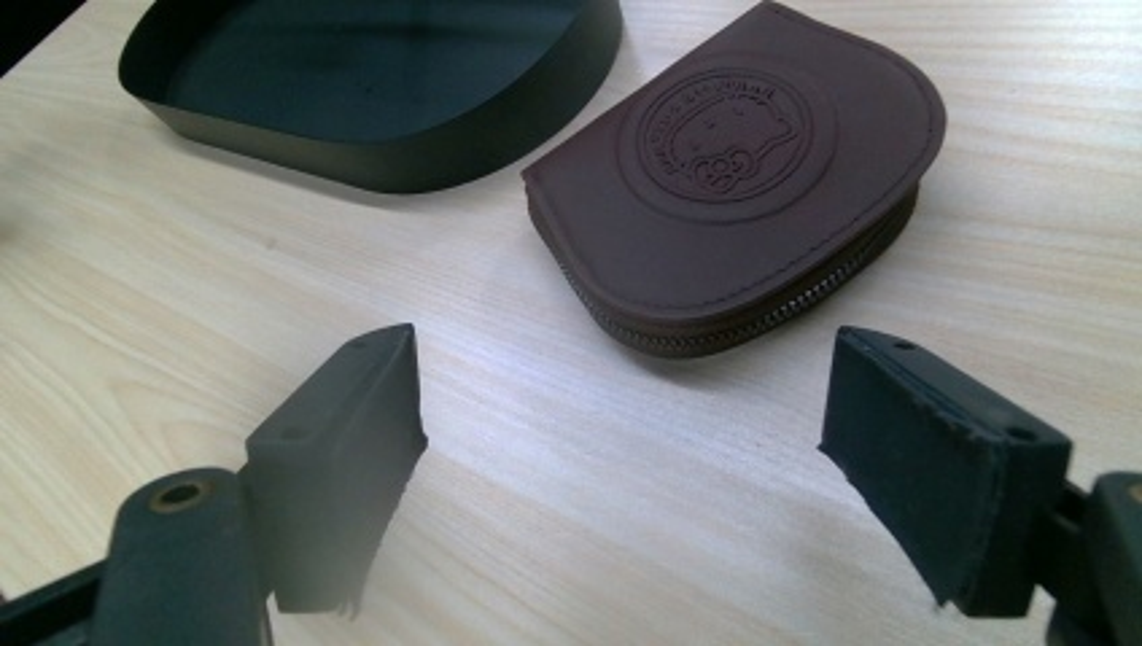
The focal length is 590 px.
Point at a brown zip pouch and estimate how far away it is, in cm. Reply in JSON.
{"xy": [723, 197], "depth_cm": 15.6}
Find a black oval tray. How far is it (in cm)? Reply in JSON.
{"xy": [391, 95], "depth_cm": 27.1}
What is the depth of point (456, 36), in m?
0.277
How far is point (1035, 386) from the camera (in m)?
0.137
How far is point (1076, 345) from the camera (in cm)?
13.8
